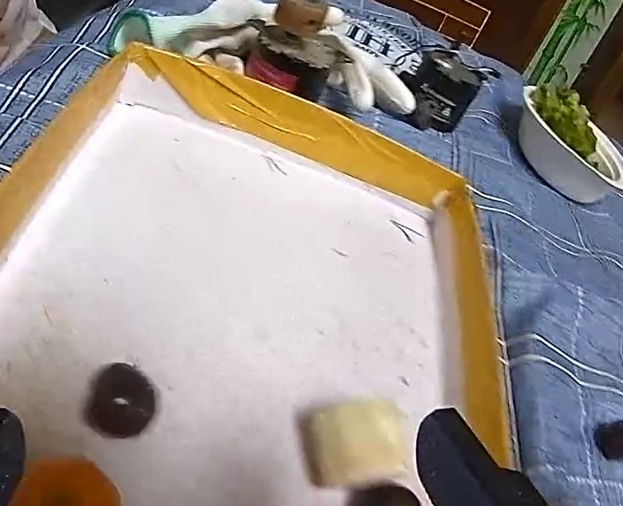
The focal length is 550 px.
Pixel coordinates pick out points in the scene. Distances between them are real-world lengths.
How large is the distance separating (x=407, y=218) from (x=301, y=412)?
17.0cm

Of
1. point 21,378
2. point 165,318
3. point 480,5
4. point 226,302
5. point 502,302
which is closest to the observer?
point 21,378

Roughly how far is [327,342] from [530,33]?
117.3cm

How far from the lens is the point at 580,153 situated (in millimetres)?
498

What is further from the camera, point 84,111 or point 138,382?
point 84,111

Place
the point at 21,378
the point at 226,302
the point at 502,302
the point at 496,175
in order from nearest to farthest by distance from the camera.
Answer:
1. the point at 21,378
2. the point at 226,302
3. the point at 502,302
4. the point at 496,175

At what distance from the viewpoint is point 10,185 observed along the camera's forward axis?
19.6cm

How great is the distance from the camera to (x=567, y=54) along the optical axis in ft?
4.288

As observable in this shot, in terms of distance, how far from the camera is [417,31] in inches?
24.86

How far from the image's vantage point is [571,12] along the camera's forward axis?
122.3 cm

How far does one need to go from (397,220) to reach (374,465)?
19.1cm

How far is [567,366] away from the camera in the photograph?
32.3 cm

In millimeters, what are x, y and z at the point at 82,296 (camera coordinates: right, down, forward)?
(-98, 19, 220)

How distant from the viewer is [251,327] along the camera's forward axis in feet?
0.818

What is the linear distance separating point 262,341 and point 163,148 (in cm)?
13.4

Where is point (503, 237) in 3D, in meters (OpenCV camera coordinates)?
(0.138, -0.011, 0.373)

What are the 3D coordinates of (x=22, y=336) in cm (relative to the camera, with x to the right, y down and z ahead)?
(-11.5, 3.4, 19.5)

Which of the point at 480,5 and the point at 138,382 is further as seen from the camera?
the point at 480,5

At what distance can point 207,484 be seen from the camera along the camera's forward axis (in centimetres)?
19.0

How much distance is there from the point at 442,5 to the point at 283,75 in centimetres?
95.7

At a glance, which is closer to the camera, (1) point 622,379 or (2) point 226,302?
(2) point 226,302

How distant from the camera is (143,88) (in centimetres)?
31.1

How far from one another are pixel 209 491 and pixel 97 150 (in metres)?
0.192
